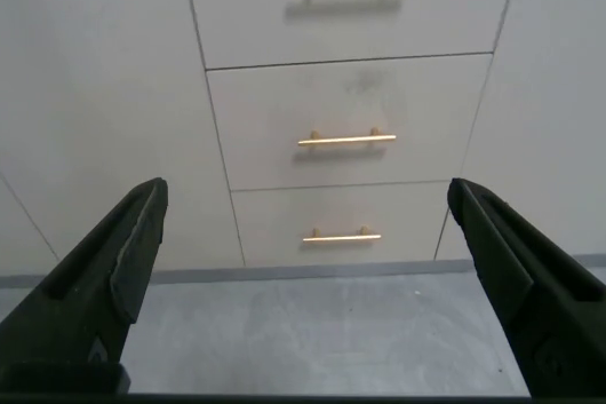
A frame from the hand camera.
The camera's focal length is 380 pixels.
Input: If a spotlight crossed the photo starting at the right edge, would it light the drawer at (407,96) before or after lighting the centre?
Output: before
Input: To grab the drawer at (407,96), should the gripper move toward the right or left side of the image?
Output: right
